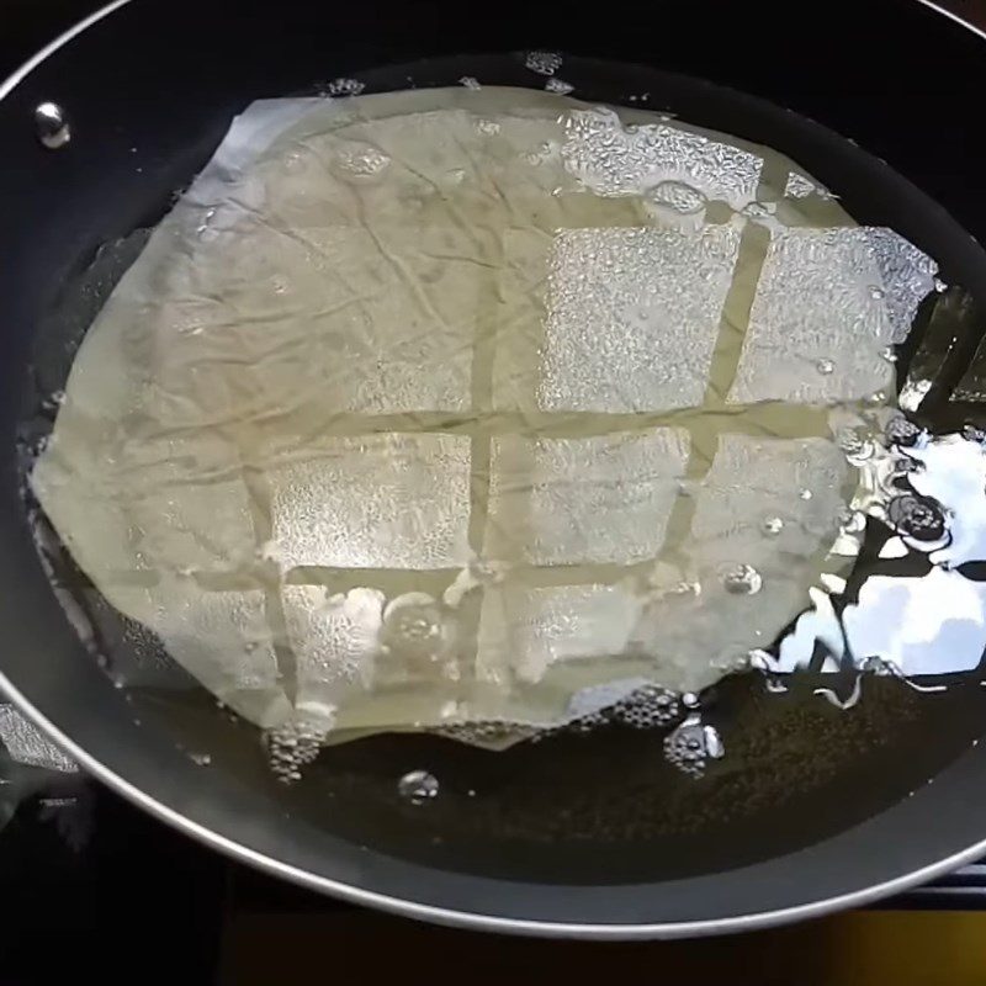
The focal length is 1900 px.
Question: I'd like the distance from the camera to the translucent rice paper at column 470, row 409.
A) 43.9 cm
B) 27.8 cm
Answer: A

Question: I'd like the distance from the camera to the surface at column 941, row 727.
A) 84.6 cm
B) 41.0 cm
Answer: B

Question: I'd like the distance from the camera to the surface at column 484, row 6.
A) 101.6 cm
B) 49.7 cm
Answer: B

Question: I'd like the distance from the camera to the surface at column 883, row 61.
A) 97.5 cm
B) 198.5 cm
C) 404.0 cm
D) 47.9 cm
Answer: D

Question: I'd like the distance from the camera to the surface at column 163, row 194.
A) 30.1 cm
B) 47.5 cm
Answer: B

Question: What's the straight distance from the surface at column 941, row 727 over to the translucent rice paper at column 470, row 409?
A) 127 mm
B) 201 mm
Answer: A

